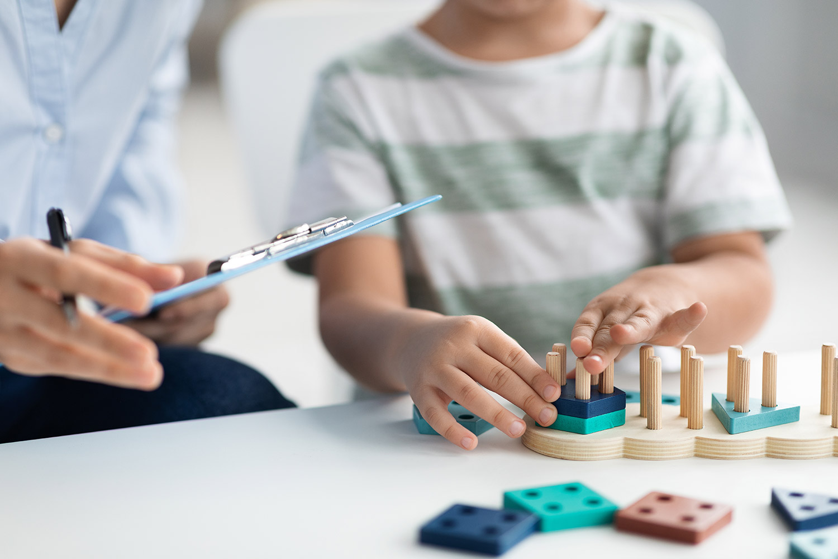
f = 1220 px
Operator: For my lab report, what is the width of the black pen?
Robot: Approximately 1.2 centimeters.
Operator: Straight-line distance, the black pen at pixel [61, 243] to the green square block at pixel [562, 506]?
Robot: Approximately 32.6 centimeters.
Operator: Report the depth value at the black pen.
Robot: Approximately 70.9 centimeters.
